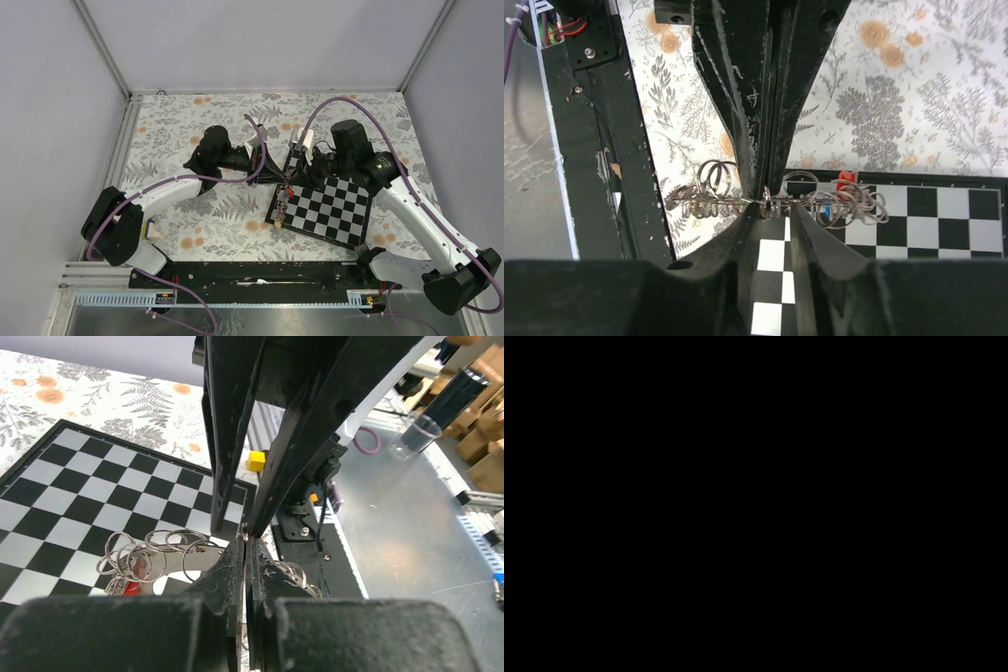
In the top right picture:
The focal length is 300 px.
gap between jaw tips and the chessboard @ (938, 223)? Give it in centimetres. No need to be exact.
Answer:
Around 28 centimetres.
